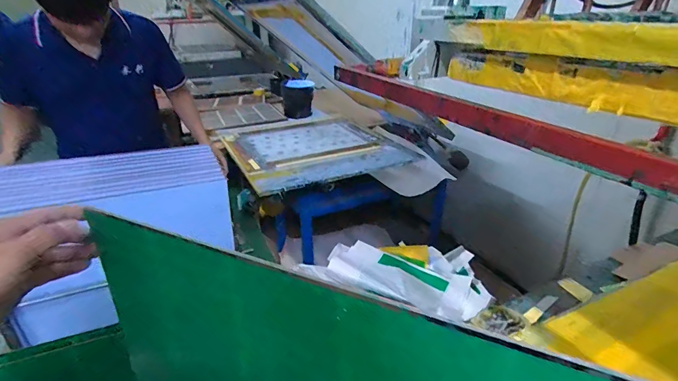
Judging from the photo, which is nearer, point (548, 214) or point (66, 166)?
point (66, 166)

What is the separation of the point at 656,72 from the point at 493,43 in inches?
5.05

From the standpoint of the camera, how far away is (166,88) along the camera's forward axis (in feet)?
4.59

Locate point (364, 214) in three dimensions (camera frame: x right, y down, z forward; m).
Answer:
(0.137, 0.130, 2.081)

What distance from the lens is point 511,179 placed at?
1811mm

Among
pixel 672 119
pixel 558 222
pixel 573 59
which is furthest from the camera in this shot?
pixel 558 222

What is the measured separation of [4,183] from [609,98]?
49.32 inches

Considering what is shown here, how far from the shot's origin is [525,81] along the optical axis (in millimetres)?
323

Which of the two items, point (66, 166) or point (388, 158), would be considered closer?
point (66, 166)

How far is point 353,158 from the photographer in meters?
1.57

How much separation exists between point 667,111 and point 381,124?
6.155 ft

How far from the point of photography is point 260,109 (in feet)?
7.68

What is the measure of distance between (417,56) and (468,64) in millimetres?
54

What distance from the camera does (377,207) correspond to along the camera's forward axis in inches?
82.90

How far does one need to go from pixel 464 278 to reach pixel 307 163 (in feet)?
2.37

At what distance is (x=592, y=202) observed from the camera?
5.250 ft

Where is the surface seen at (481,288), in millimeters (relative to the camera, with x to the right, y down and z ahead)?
(456, 314, 1223)

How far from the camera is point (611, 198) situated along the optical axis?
154.9cm

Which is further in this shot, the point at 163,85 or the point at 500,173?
the point at 500,173

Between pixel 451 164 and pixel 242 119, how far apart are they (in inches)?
49.16

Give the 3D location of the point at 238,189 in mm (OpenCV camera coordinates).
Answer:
(-697, -7, 2660)

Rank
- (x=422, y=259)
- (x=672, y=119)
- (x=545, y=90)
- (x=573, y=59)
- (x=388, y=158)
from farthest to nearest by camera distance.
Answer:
(x=388, y=158)
(x=422, y=259)
(x=545, y=90)
(x=573, y=59)
(x=672, y=119)

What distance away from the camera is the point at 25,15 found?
2.783 ft
